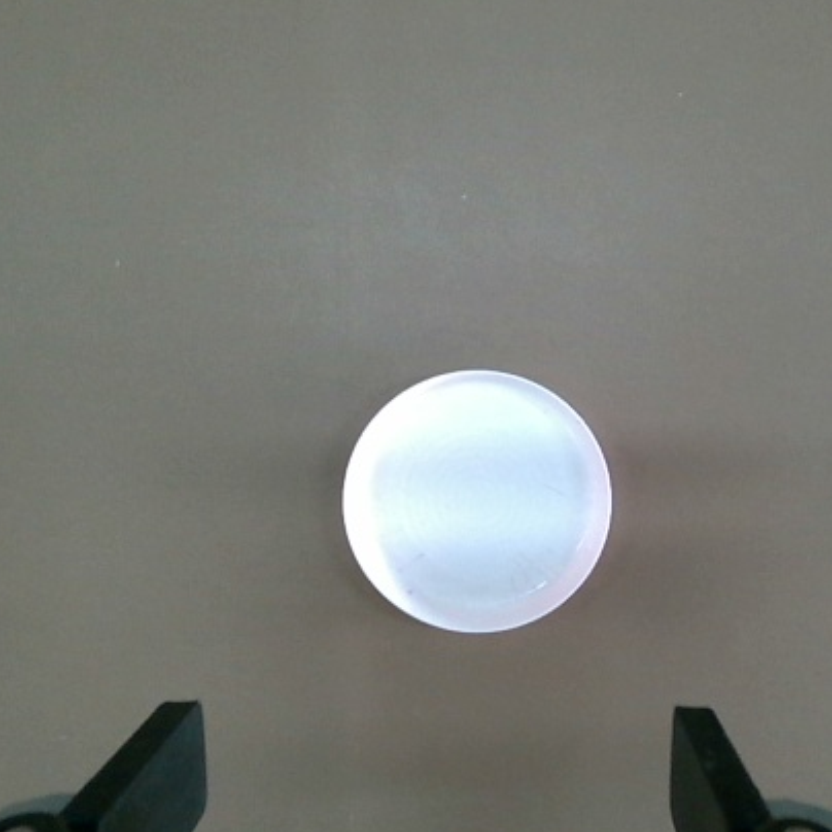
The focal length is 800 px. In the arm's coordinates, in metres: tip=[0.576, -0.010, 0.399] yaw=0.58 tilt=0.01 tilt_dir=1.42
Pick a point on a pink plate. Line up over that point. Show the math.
Pink plate: at (478, 501)
Spot straight below the gripper: (474, 461)
Error right in the image ≈ 0.003 m
Error up in the image ≈ -0.028 m
Image right, in the arm's axes = (cos(yaw), sin(yaw)) = (cos(0.58), sin(0.58)) = (0.836, 0.548)
Image up, in the arm's axes = (-sin(yaw), cos(yaw)) = (-0.548, 0.836)
Move = error right × image right + error up × image up = 0.003 × (0.836, 0.548) + (-0.028) × (-0.548, 0.836) = (0.018, -0.022) m
New position = tip + move = (0.576, -0.010) + (0.018, -0.022) = (0.594, -0.032) m
Distance to move = √(0.018² + (-0.022)²) = 0.028 m
Lined up before moving (within 0.02 m)? 0.028 ≥ 0.02, so no
